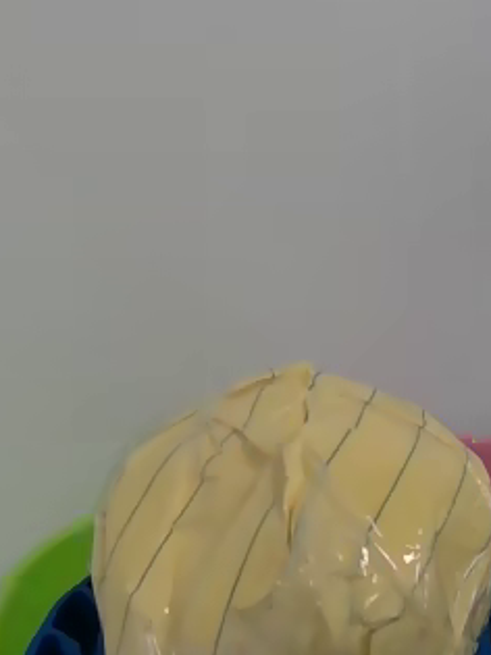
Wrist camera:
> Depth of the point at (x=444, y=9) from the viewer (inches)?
The point at (x=444, y=9) sits about 18 inches away.
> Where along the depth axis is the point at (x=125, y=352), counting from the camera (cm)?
Looks like 44 centimeters.
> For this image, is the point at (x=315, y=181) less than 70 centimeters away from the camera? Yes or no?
Yes
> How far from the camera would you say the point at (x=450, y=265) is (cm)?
53 centimeters, roughly.
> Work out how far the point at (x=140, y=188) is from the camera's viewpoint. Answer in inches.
Depth: 16 inches.
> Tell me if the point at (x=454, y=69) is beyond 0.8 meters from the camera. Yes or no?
No
